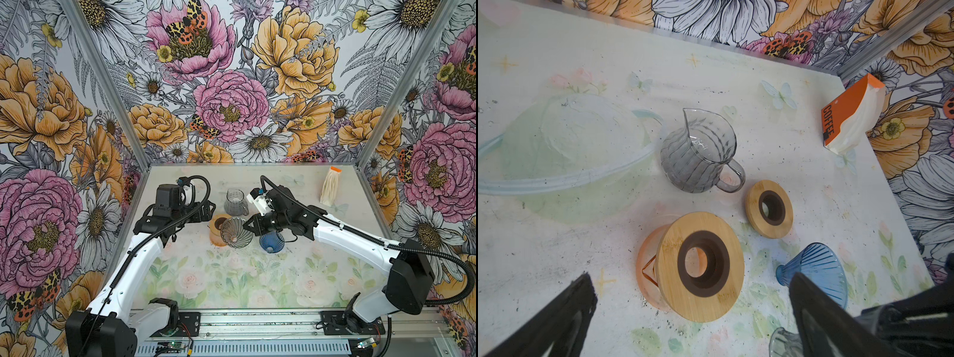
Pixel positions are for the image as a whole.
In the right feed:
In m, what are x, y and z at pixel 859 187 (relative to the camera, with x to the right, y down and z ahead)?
(0.379, 0.021, 0.588)

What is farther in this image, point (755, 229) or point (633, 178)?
point (755, 229)

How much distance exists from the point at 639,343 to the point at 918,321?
0.881 feet

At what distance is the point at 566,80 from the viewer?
11.53 inches

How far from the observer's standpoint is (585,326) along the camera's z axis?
0.08 m

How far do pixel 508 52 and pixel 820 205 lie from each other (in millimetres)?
639

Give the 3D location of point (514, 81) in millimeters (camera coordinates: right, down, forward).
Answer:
(-294, -132, 256)

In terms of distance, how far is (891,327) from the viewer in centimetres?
16.3

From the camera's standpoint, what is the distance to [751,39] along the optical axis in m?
0.55

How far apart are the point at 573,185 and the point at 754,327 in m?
0.34

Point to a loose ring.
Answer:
(772, 231)

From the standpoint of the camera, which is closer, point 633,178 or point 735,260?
point 735,260

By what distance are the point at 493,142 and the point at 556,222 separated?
12.7 centimetres

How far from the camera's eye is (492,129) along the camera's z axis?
228 mm

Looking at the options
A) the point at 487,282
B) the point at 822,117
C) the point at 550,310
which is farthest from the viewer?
the point at 822,117

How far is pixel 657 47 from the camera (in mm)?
402

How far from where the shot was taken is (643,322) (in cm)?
25.4

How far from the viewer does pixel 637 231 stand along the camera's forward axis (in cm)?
28.1
